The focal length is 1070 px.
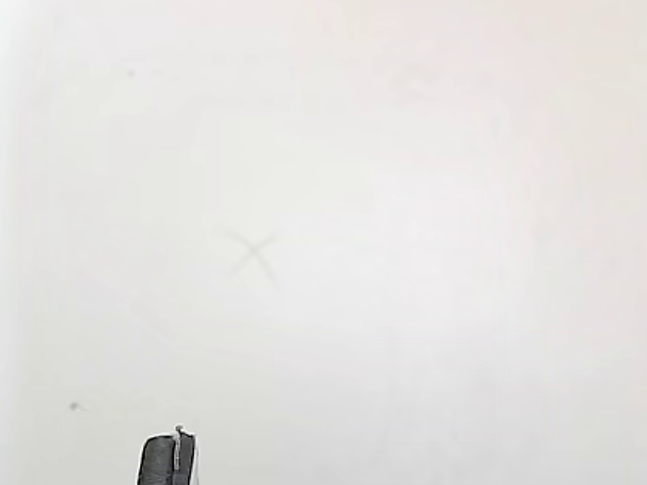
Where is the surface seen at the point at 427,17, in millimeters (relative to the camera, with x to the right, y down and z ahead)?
(28, -61, 279)

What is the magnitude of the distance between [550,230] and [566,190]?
13mm

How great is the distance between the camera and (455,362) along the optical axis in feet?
0.779

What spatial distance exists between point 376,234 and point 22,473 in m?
0.098

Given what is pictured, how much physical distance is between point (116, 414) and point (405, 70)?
0.115 metres

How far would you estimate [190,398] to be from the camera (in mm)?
226

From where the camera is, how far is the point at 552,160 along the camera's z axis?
26.4cm

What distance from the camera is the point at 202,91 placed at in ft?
0.855

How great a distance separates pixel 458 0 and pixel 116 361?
13.6 centimetres

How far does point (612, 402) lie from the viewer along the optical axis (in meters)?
0.237

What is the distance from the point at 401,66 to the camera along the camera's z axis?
0.889 feet

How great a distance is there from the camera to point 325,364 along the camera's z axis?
234 millimetres

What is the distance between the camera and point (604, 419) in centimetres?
23.5

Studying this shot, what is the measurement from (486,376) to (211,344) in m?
0.062

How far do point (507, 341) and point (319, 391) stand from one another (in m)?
0.045

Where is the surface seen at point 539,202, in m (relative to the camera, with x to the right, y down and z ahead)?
(0.053, -0.010, 0.258)

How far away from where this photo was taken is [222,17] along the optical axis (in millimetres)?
272

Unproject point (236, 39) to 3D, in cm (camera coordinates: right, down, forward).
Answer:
(-2.2, -5.3, 26.9)
